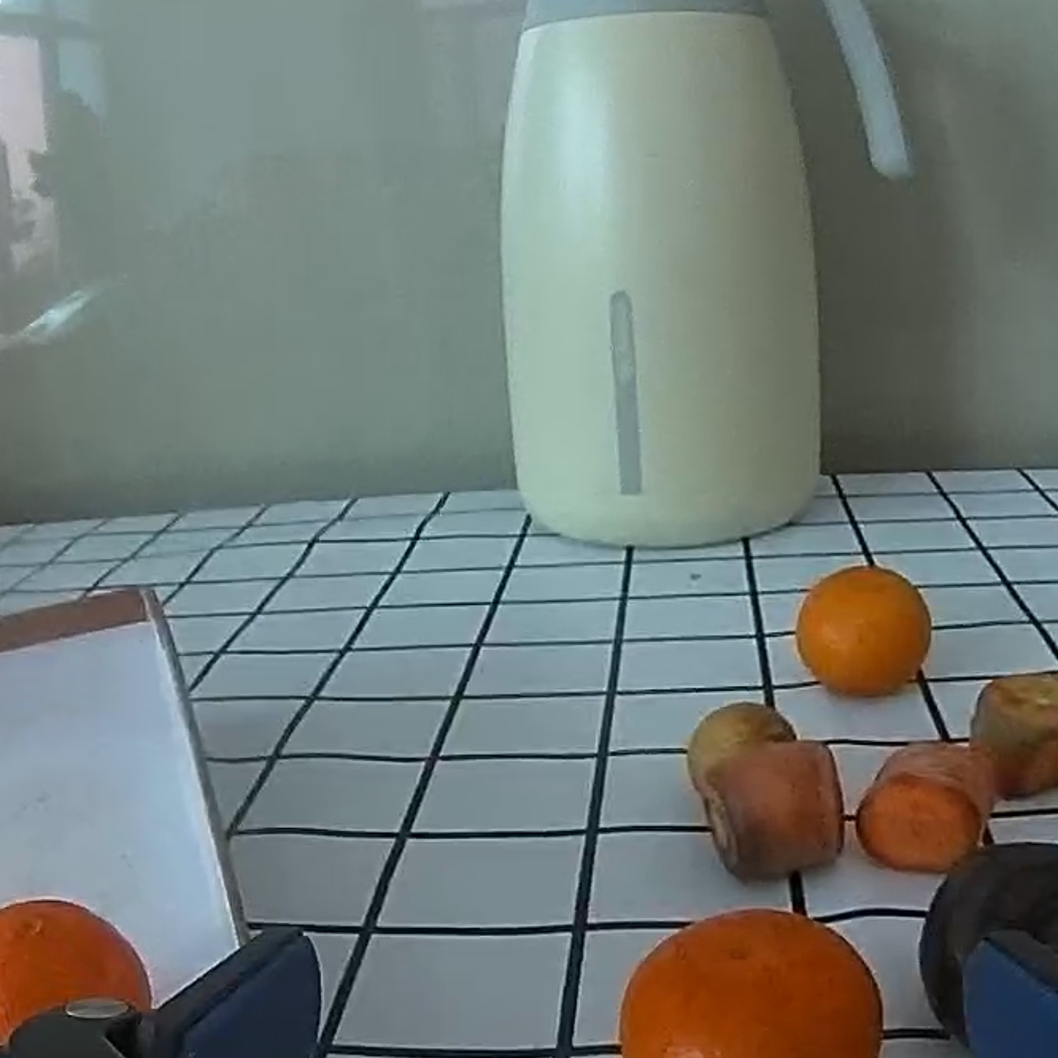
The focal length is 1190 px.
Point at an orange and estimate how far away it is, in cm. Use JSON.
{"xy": [755, 1015], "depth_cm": 17.4}
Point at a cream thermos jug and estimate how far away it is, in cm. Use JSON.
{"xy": [658, 220], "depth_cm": 42.7}
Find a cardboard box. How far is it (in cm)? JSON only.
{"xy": [23, 750], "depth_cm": 31.7}
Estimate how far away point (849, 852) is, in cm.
26.6
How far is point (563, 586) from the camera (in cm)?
44.3
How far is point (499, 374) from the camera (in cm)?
58.9
